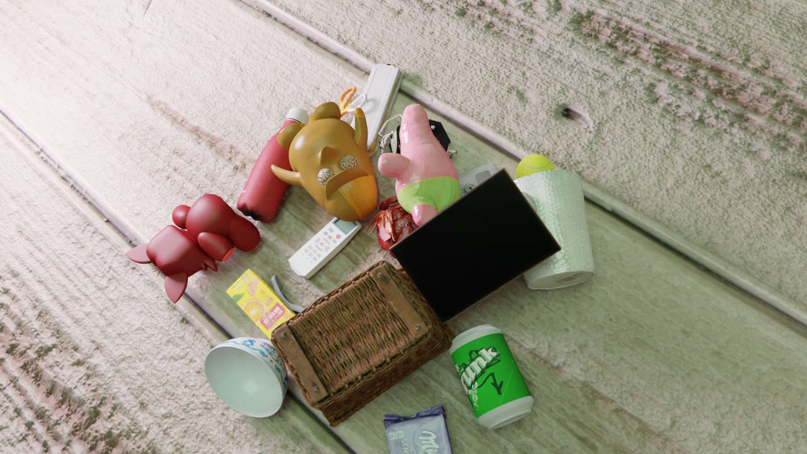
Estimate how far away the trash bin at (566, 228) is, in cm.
92.9
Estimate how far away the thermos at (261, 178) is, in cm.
111.9
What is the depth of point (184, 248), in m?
0.996
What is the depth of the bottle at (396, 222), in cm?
99.7
